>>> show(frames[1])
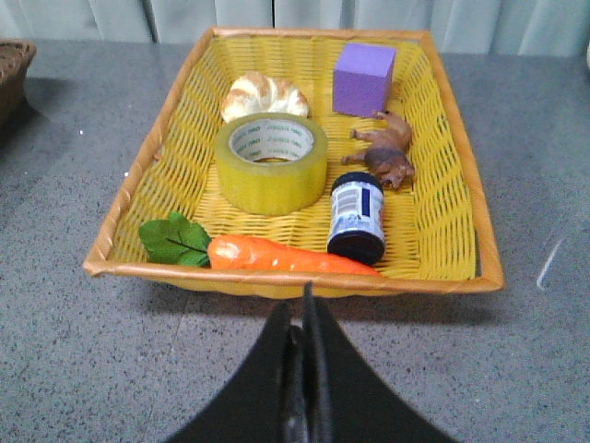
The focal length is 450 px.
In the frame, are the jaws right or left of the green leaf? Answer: right
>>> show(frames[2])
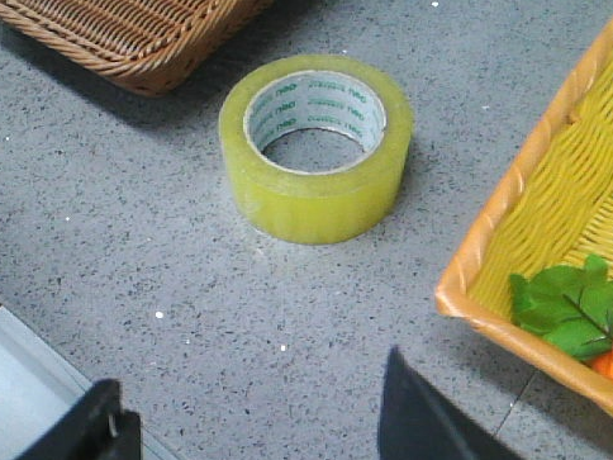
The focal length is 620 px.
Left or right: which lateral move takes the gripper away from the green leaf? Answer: left
